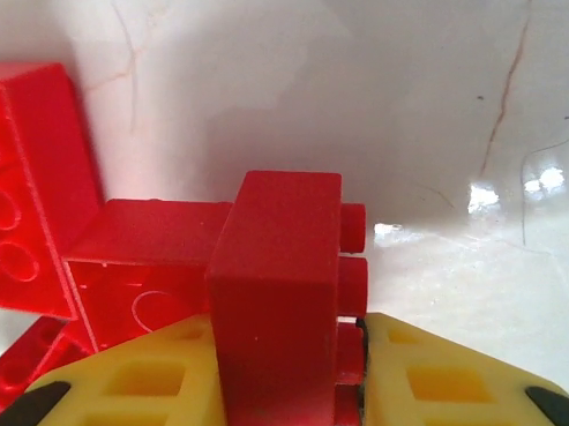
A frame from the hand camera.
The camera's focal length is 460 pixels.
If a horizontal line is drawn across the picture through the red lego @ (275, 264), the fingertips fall below it.
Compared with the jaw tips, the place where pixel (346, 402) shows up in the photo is lower.
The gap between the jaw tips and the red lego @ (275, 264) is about 3.5 cm.
